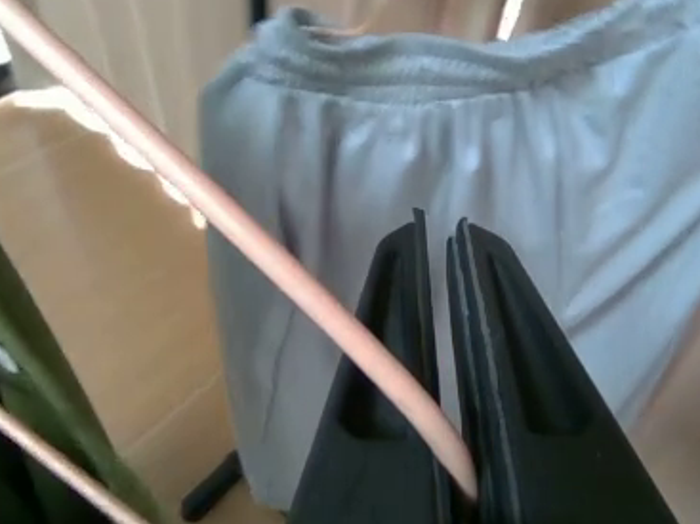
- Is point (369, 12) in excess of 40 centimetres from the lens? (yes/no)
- Yes.
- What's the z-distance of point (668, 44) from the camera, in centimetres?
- The camera is 33.8 centimetres from point (668, 44).
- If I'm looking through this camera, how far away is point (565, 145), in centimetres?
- Roughly 38.5 centimetres from the viewpoint.
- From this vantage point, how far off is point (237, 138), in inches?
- I'd estimate 14.2 inches.
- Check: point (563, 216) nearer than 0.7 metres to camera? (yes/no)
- Yes.
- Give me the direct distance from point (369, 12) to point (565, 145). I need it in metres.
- Best guess: 0.380 metres.
